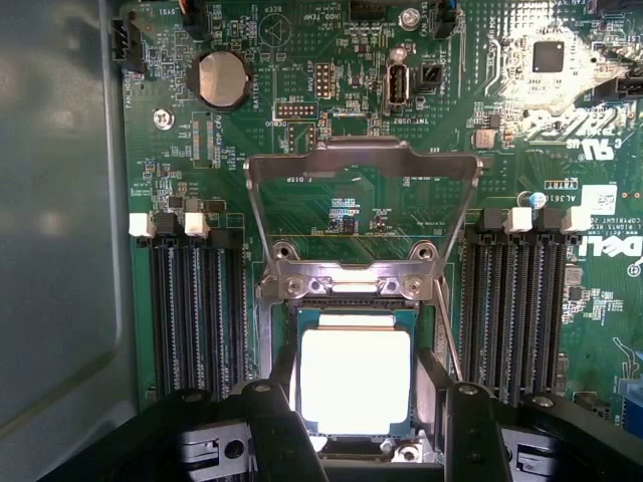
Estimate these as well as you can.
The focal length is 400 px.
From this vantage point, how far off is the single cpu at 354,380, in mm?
143 mm
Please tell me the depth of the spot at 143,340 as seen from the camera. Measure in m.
0.162 m
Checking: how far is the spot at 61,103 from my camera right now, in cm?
12.3 cm
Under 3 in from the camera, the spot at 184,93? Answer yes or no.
No
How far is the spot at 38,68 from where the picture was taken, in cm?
11.3 cm
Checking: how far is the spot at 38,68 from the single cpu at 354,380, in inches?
5.5 in
